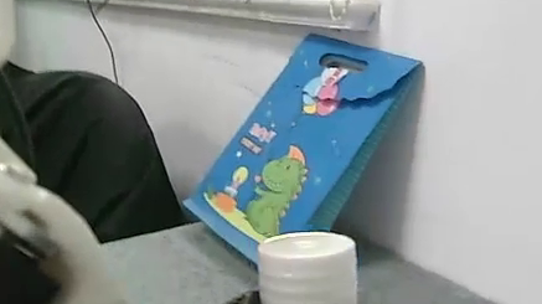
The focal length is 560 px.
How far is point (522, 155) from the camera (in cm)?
52.5
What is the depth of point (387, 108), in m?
0.617
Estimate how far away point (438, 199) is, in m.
0.613
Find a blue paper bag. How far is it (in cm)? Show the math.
Location: (306, 155)
Opposite edges: (233, 247), (378, 50)
Size in the image = sqrt((378 - 233)**2 + (247 - 50)**2) = 245 px
True size ~ 28.9 cm
Depth = focal length * true size / size in the image = 560 * 28.9 / 245 = 66.1 cm
